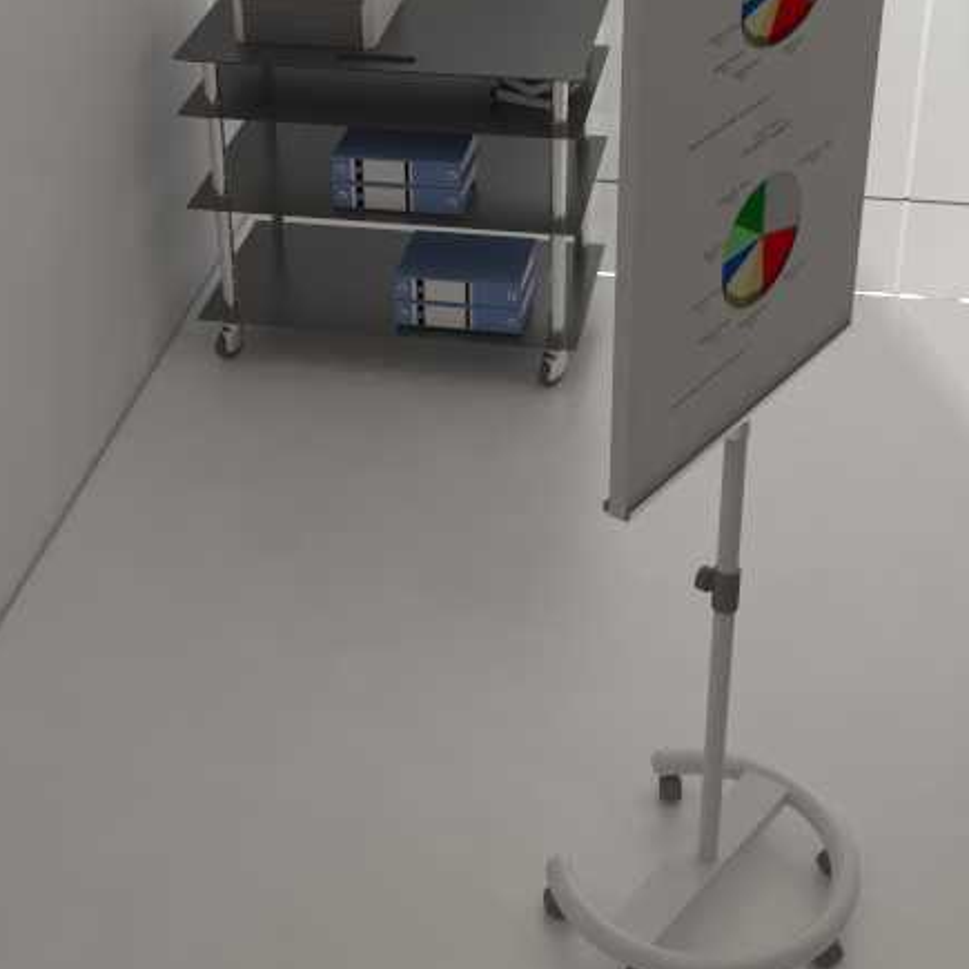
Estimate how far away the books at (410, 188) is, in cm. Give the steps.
Edges: (333, 180), (477, 180)
Physical span ≈ 35.9 cm
Span in pixels = 477 - 333 = 144 px
Focal length ≈ 1980 px
Depth = focal length × physical span / span in pixels = 1980 × 35.9 / 144 = 493.6 cm
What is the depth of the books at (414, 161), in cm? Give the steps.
Edges: (332, 154), (474, 162)
Physical span ≈ 35.3 cm
Span in pixels = √((474 - 332)² + (162 - 154)²) = 142 px
Depth = focal length × physical span / span in pixels = 1980 × 35.3 / 142 = 492.2 cm
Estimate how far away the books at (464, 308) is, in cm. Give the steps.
Edges: (395, 305), (531, 305)
Physical span ≈ 34.8 cm
Span in pixels = 531 - 395 = 136 px
Depth = focal length × physical span / span in pixels = 1980 × 34.8 / 136 = 506.6 cm
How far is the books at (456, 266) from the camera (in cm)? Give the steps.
Edges: (396, 266), (533, 272)
Physical span ≈ 35.0 cm
Span in pixels = √((533 - 396)² + (272 - 266)²) = 137 px
Depth = focal length × physical span / span in pixels = 1980 × 35.0 / 137 = 505.8 cm
